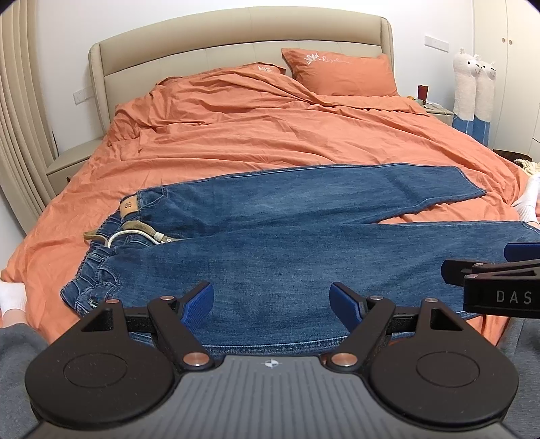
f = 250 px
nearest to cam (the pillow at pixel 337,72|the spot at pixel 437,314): the spot at pixel 437,314
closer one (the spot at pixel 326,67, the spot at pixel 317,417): the spot at pixel 317,417
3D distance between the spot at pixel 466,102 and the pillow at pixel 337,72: 44.6 in
